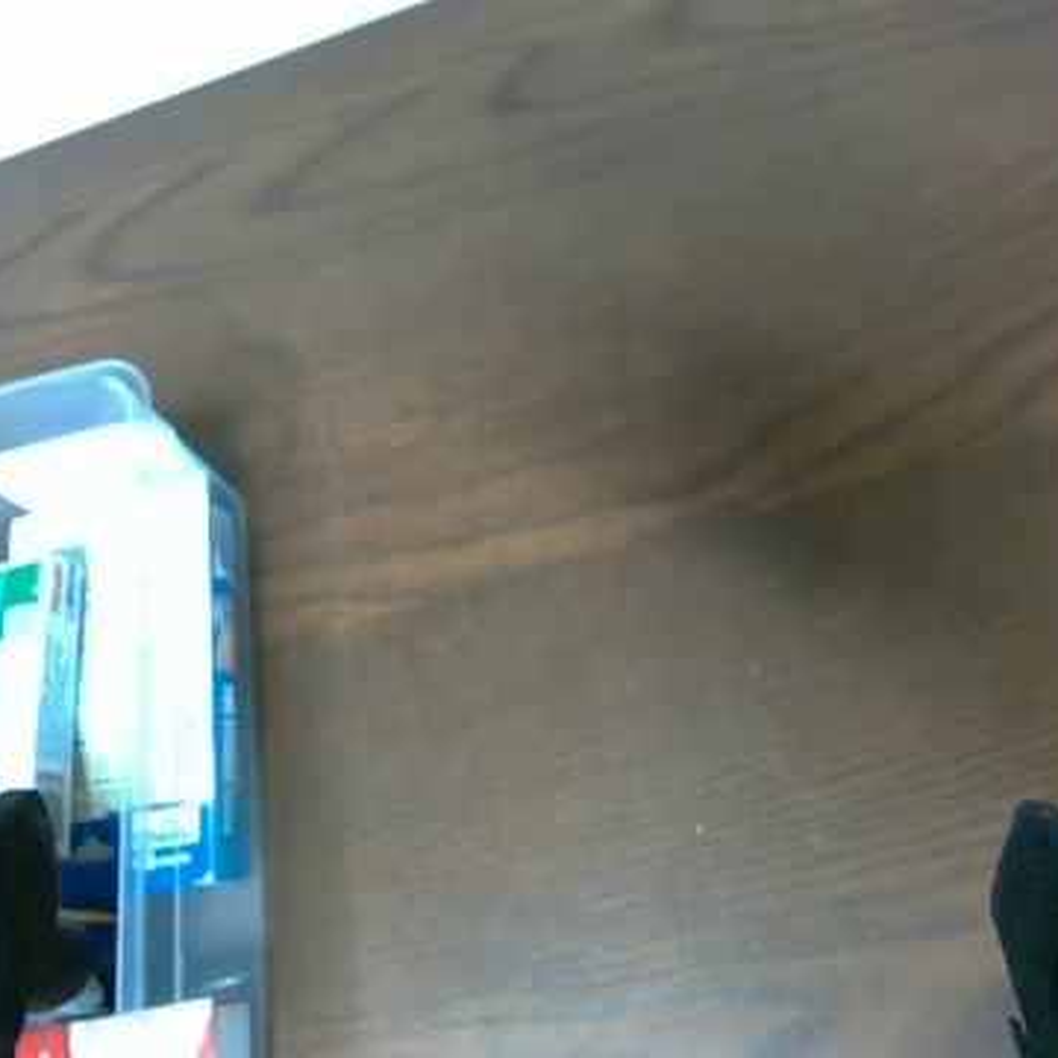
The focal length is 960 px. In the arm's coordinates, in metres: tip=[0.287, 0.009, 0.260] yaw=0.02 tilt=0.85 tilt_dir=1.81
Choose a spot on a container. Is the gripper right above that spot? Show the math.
Container: pixel (7, 454)
Going straight down, the gripper lands at: (715, 910)
Gap right in the picture ≈ -0.275 m
Gap up in the picture ≈ 0.176 m
Picture right, in the arm's axes = (cos(yaw), sin(yaw)) = (cos(0.02), sin(0.02)) = (1.000, 0.020)
Picture up, in the arm's axes = (-sin(yaw), cos(yaw)) = (-0.020, 1.000)
Move = gap right · picture right + gap up · picture up = -0.275 · (1.000, 0.020) + 0.176 · (-0.020, 1.000) = (-0.279, 0.170) m
New position = tip + move = (0.287, 0.009) + (-0.279, 0.170) = (0.008, 0.179) m
Length of the move = √((-0.279)² + 0.170²) = 0.327 m
Lined up (within 0.02 m)? 0.327 ≥ 0.02, so no
